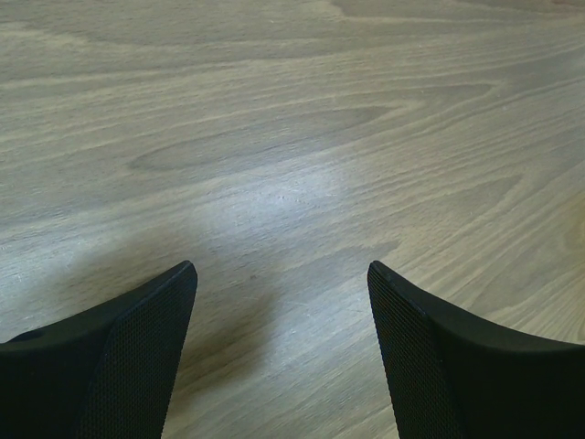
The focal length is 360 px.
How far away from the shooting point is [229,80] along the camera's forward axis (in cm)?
18.4

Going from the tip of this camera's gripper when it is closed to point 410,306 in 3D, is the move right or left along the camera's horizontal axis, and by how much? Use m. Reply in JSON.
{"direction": "right", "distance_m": 0.037}

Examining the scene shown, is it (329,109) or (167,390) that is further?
(329,109)

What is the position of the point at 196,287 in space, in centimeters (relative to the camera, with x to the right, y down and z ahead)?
(-4.1, 2.7, 15.1)

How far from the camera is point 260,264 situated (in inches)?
7.09

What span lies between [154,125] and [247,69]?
59 mm

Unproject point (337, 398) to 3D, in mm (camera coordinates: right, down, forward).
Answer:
(23, 93, 189)

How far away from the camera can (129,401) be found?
0.296 ft

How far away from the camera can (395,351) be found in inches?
4.34

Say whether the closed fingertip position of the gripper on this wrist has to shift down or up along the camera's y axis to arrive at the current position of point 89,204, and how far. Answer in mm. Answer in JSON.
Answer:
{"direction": "up", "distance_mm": 27}

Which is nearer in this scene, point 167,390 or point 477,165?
point 167,390

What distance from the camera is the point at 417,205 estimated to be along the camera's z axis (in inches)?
8.94

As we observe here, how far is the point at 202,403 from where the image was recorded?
0.16m

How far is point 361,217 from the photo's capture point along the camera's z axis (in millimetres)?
208

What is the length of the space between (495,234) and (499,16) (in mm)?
179

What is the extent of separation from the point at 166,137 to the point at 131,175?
0.02 meters

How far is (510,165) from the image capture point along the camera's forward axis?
0.27m

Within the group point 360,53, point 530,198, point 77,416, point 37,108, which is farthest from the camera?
point 530,198

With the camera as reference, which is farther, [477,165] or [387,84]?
[477,165]

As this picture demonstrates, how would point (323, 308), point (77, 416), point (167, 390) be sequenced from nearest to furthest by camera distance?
point (77, 416), point (167, 390), point (323, 308)

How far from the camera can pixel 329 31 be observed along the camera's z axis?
214 millimetres

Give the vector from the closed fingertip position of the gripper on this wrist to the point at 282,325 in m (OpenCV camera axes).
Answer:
(0.000, 0.033, 0.032)

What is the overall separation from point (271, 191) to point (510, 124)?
21.0 cm

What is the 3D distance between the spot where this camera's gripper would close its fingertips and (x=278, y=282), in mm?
36

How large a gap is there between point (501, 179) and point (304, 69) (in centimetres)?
16.9

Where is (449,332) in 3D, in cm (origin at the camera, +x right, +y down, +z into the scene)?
(3.3, 2.3, 7.6)

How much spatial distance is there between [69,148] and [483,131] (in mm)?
262
